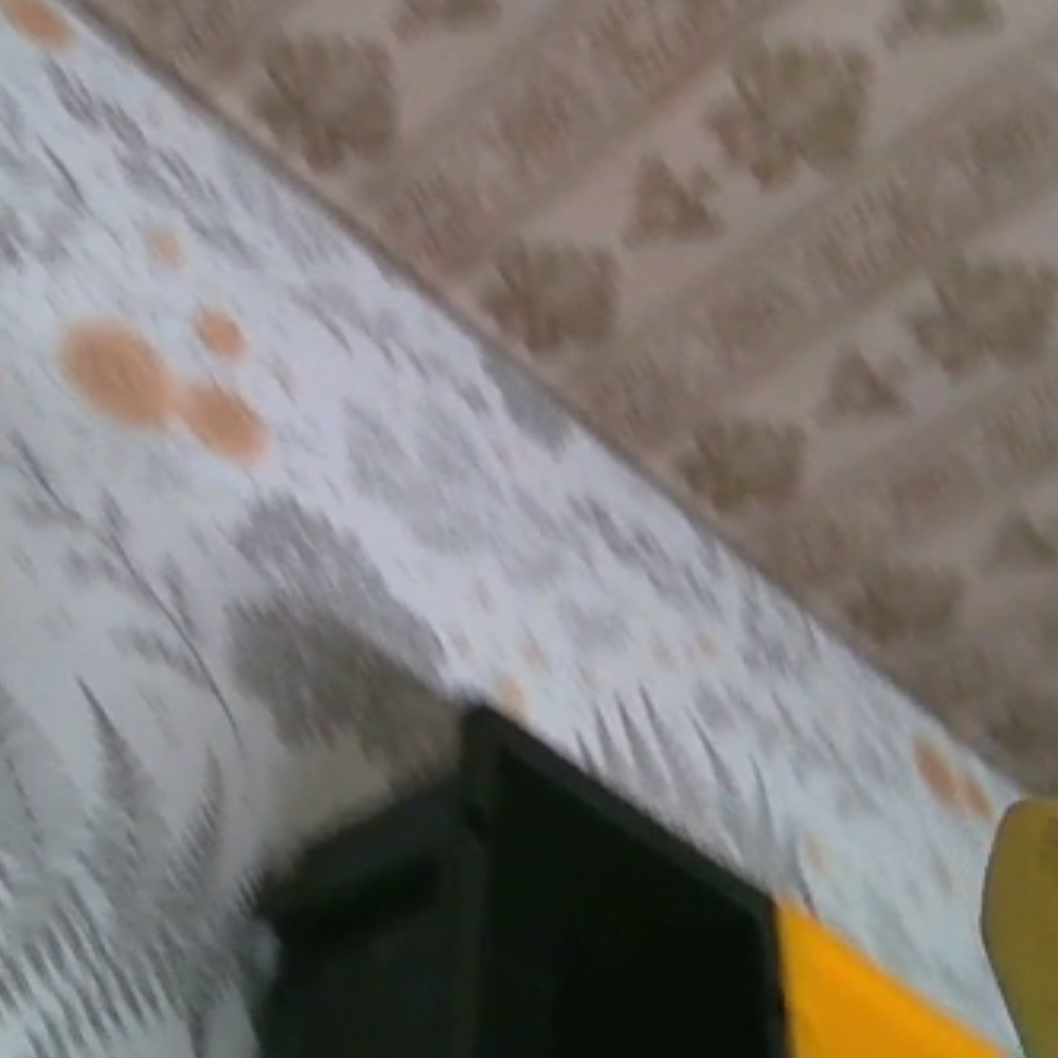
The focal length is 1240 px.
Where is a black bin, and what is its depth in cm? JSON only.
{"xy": [519, 983], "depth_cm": 36.8}
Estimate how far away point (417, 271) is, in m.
0.589
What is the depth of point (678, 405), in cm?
62.0
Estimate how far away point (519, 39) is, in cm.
51.1
